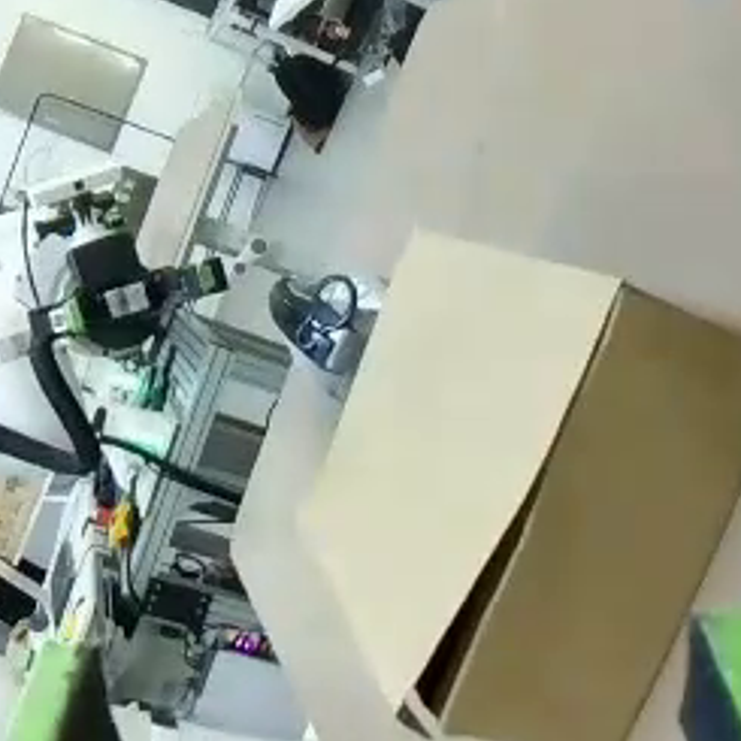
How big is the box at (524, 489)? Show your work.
True span ~ 18.8 cm
Edge pixels: (427, 733), (610, 275)
Span in pixels = sqrt((610 - 427)**2 + (733 - 275)**2) = 493 px
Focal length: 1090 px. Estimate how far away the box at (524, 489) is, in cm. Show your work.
Distance = focal length * true span / span in pixels = 1090 * 18.8 / 493 = 41.6 cm
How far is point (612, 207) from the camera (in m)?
0.587
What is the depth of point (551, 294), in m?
0.427
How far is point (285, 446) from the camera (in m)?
1.039
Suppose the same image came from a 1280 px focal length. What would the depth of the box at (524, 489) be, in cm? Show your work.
Distance = focal length * true span / span in pixels = 1280 * 18.8 / 493 = 48.8 cm
